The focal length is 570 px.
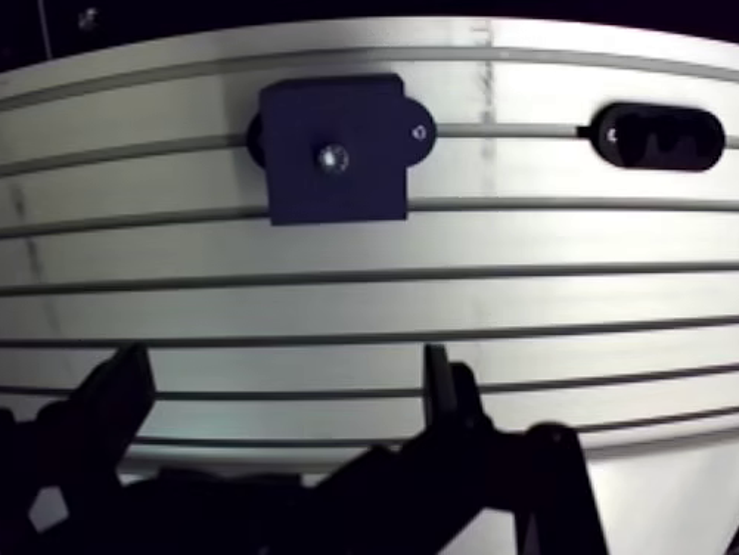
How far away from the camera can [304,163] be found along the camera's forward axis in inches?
11.44

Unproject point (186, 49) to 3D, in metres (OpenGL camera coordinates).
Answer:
(-0.118, 0.147, -0.329)

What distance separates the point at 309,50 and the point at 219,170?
9.8 centimetres

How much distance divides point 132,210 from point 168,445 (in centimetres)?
21.3

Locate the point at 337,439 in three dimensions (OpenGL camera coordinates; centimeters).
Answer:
(-2.7, -13.4, -45.6)

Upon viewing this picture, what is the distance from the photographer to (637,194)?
14.34 inches

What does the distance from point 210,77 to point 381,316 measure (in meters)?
0.204

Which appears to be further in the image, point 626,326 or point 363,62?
point 626,326

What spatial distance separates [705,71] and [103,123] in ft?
1.385

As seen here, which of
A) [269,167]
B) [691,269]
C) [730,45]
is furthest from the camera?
[691,269]

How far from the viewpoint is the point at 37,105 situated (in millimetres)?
340

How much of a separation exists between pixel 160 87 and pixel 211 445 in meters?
0.295

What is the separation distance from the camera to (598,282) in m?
0.393

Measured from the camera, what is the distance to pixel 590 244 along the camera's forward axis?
381 mm

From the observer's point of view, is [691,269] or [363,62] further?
[691,269]

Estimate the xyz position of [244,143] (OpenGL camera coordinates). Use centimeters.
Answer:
(-8.3, 8.8, -36.1)

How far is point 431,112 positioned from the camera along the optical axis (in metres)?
0.345

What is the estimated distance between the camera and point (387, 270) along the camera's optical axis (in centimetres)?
39.5

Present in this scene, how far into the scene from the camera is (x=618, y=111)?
335mm

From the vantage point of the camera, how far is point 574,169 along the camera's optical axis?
14.13 inches

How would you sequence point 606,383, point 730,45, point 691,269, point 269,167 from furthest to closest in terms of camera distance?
point 606,383 > point 691,269 > point 730,45 > point 269,167

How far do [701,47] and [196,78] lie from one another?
1.120 feet

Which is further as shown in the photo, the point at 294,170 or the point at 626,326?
the point at 626,326
